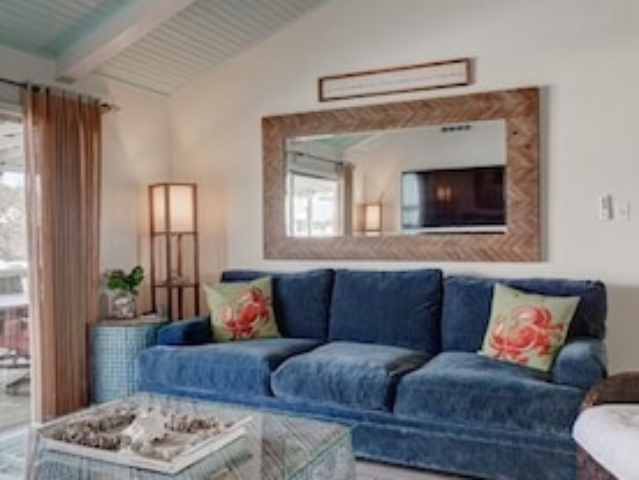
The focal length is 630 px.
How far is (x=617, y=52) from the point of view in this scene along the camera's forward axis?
11.7 feet

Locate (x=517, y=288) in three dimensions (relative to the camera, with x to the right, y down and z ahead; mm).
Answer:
(1065, 265, 3526)

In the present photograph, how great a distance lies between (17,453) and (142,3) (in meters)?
2.47

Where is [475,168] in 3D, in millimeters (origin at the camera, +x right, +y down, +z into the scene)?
(927, -434, 3884)

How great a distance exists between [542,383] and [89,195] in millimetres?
2848

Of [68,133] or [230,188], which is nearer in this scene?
[68,133]

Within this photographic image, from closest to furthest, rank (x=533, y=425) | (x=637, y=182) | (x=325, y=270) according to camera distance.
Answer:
(x=533, y=425) → (x=637, y=182) → (x=325, y=270)

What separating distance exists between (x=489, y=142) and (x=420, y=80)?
587mm

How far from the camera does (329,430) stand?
2.41 metres

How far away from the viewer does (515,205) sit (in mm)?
3777

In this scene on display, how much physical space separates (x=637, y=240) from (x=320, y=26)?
2362 millimetres

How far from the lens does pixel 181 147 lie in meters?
4.78

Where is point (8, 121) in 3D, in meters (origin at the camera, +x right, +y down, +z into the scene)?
(-1.90, -0.72, 3.71)

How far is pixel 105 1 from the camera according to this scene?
139 inches

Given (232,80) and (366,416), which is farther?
(232,80)

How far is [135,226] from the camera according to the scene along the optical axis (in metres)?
4.59

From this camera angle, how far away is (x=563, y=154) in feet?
12.1

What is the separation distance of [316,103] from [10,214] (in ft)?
6.99

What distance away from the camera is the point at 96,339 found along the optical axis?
3.93m

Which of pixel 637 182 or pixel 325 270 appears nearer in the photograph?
pixel 637 182

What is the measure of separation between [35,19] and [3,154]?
900 mm

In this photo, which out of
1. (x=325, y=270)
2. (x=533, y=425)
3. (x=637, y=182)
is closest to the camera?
(x=533, y=425)

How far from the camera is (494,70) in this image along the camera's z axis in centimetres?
383
